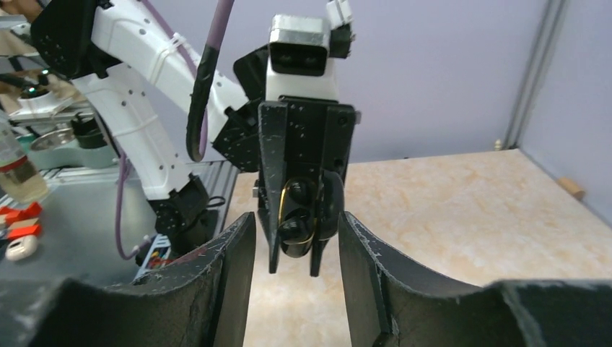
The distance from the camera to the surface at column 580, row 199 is 0.63 m.
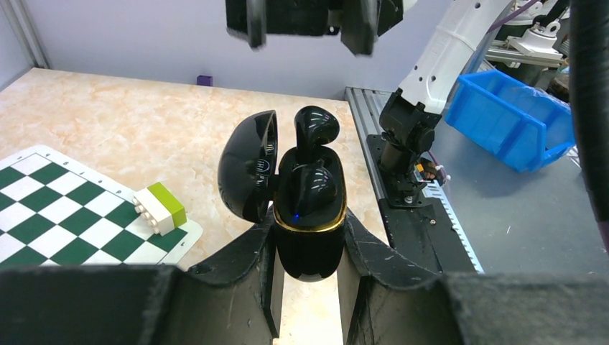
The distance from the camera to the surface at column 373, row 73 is 0.80 m.
